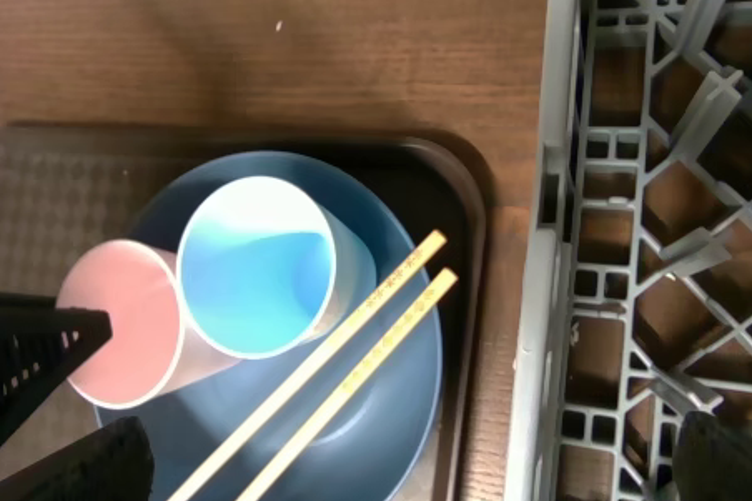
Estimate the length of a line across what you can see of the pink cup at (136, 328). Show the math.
Physical span ~ 7.5 cm
Edge pixels: (101, 244), (163, 393)
Span in the image = sqrt((163 - 101)**2 + (393 - 244)**2) = 161 px
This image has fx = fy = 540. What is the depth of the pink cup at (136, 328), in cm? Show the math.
Distance = focal length * physical span / span in the image = 540 * 7.5 / 161 = 25.2 cm
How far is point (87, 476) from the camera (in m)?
0.08
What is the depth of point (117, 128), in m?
0.37
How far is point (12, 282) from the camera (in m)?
0.39
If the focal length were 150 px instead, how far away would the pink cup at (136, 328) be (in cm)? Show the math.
Distance = focal length * physical span / span in the image = 150 * 7.5 / 161 = 7.0 cm
